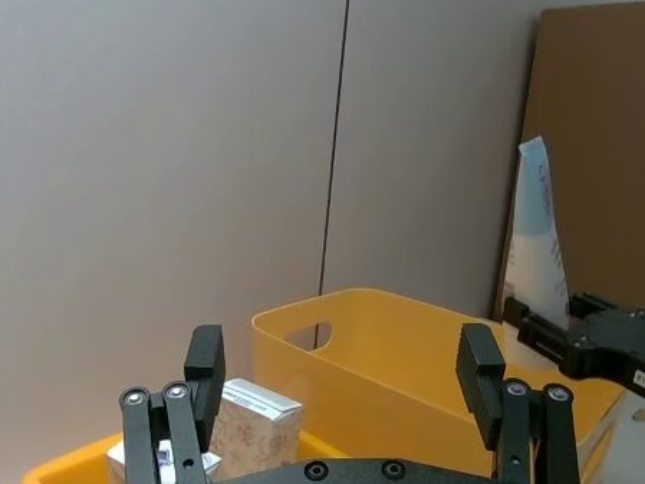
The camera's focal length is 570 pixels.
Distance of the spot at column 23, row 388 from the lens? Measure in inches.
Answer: Estimated at 16.1 in.
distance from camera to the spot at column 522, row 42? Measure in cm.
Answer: Close to 85.8 cm.
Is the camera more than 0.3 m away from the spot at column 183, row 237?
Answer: Yes
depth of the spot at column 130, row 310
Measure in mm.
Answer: 461 mm from the camera.
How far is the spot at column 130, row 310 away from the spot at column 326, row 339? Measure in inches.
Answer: Roughly 10.5 in.
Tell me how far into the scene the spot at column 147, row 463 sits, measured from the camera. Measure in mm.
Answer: The camera is 148 mm from the spot at column 147, row 463.
